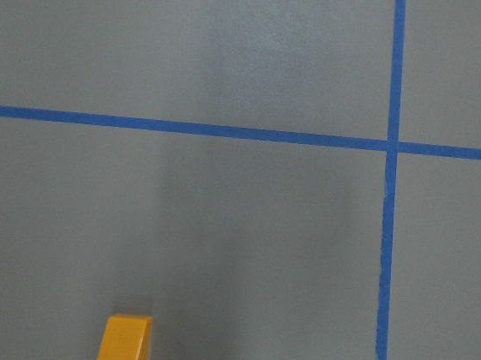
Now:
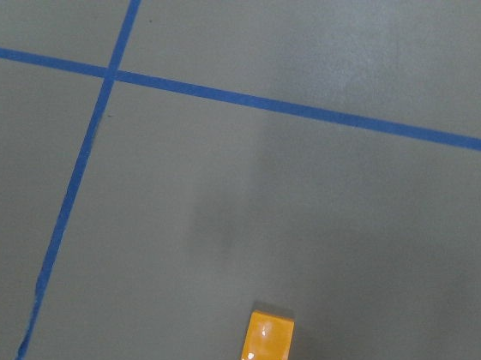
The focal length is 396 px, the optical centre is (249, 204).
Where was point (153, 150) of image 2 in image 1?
[5, 176]
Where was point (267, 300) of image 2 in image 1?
[128, 303]
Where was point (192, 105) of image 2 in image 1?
[39, 129]
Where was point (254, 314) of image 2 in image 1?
[111, 318]
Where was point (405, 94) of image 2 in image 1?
[235, 101]
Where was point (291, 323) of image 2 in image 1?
[148, 322]
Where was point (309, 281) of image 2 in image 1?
[165, 280]
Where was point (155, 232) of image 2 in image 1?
[16, 255]
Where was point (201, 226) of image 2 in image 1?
[60, 244]
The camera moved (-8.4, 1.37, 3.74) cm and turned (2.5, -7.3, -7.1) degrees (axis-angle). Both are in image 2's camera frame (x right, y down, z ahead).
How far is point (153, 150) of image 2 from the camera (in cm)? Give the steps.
Match in image 1: (5, 176)
Lens distortion: small
Without the rotation = (5, 176) rotated by (-2.5, 7.3, 7.1) degrees = (74, 170)
Disparity in x = 74 − 153 = -79 px
Pixels from centre = 74 − 249 = -175 px
Depth = (focal length × move right − pixels from centre × move ahead) / disparity = (396 × (-8.4) − (-175) × 3.74) / (-79) = (-3326.4 − (-654.5)) / (-79) = -2671.9 / (-79) = 33.8 cm
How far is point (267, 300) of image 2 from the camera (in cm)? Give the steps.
Match in image 1: (128, 303)
Lens distortion: small
Without the rotation = (128, 303) rotated by (-2.5, 7.3, 7.1) degrees = (168, 306)
Disparity in x = 168 − 267 = -99 px
Pixels from centre = 168 − 249 = -81 px
Depth = (focal length × move right − pixels from centre × move ahead) / disparity = (396 × (-8.4) − (-81) × 3.74) / (-99) = (-3326.4 − (-302.94)) / (-99) = -3023.46 / (-99) = 30.5 cm
